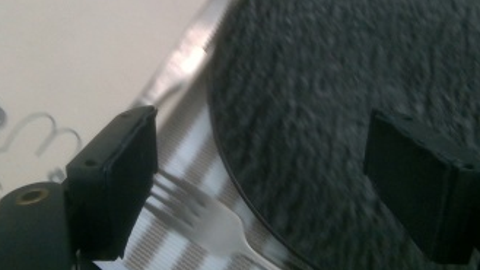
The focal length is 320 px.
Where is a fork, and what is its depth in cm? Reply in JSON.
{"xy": [199, 216], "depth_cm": 16.5}
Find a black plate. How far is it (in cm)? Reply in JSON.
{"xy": [387, 22], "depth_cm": 18.5}
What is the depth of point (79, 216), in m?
0.066
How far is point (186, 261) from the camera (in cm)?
15.9
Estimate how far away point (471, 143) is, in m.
0.154
